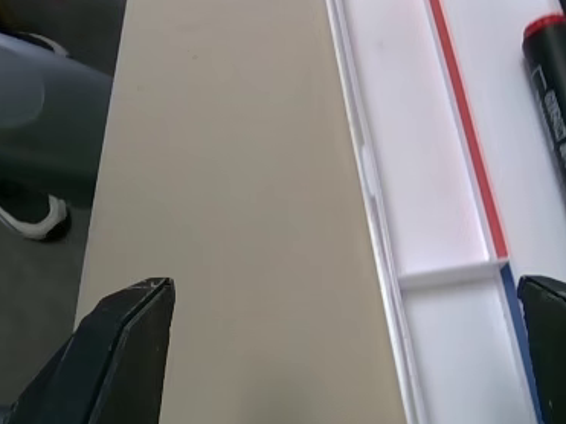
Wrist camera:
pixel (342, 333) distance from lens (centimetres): 19.2
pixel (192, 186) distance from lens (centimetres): 21.7
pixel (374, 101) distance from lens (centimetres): 22.3
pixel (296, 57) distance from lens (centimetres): 23.5
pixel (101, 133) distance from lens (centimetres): 43.3
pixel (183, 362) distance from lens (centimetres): 19.2
